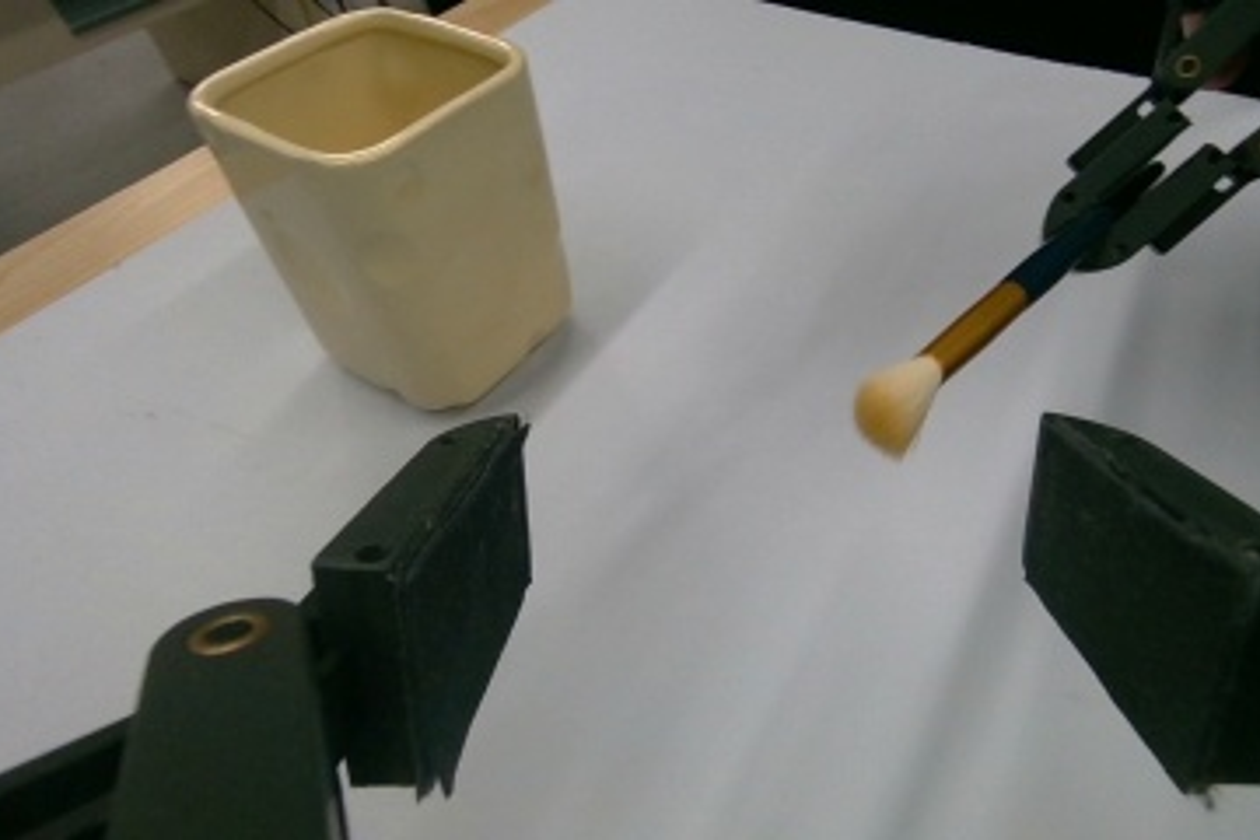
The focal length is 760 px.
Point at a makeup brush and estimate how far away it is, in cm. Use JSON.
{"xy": [894, 400], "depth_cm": 11.4}
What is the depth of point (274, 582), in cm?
24.2
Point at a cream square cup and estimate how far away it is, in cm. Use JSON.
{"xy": [369, 124], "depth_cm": 27.8}
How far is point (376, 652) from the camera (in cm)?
6.8
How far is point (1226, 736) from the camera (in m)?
0.07
